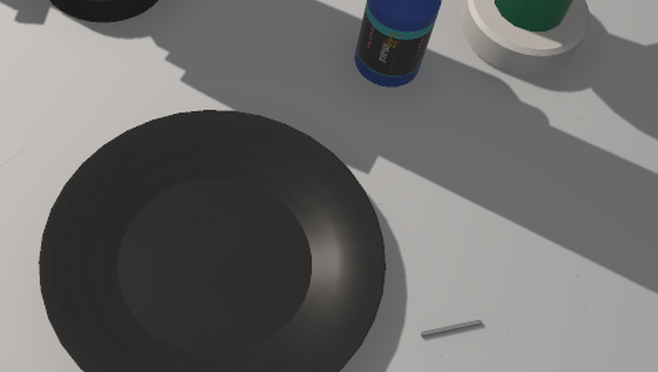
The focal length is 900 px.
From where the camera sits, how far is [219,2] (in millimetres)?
794

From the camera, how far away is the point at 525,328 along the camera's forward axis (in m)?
0.671

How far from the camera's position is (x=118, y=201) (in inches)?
26.52

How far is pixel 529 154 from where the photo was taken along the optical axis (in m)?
0.750

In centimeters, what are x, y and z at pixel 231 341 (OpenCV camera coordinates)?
(-6.9, 10.9, 63.5)

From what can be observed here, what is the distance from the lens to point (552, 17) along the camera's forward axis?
75.8cm

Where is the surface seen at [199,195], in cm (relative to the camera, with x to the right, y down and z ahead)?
(-9.9, 0.7, 69.0)

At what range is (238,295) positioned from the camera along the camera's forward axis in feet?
2.141

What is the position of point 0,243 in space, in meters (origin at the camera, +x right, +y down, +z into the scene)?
(-0.240, 0.042, 0.655)

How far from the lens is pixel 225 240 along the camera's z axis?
2.209 feet

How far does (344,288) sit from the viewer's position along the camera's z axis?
0.656 m

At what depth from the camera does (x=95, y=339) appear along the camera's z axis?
0.612 m
